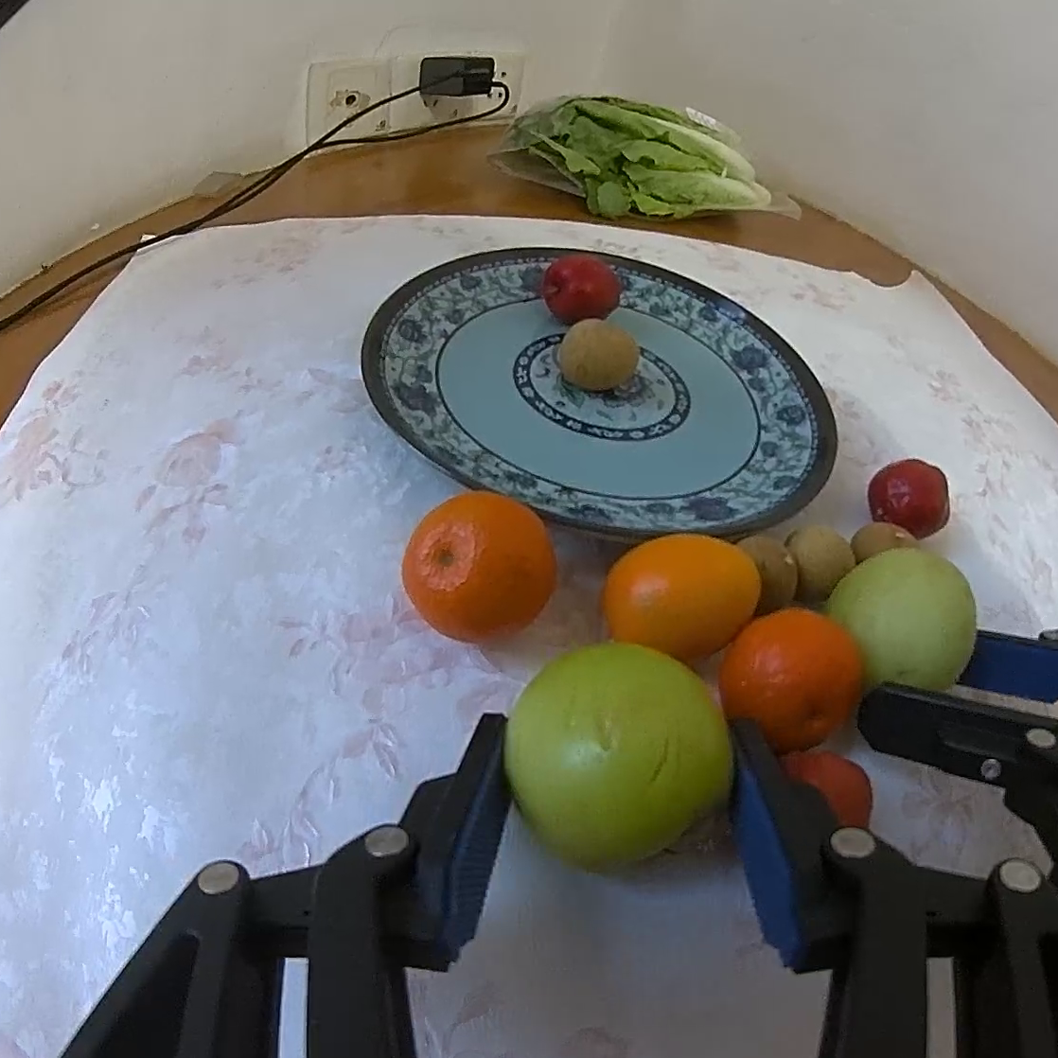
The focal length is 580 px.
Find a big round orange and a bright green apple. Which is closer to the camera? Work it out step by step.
Big round orange: pixel (476, 570), depth ≈ 12.0 cm
Bright green apple: pixel (618, 749), depth ≈ 9.1 cm
Compare the depths: 9.1 < 12.0
Closer: bright green apple
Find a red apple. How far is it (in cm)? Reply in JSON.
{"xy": [581, 288], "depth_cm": 20.8}
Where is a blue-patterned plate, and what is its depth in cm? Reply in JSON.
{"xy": [718, 437], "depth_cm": 20.4}
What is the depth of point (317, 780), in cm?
11.1
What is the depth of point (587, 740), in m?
0.09
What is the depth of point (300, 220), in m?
0.27
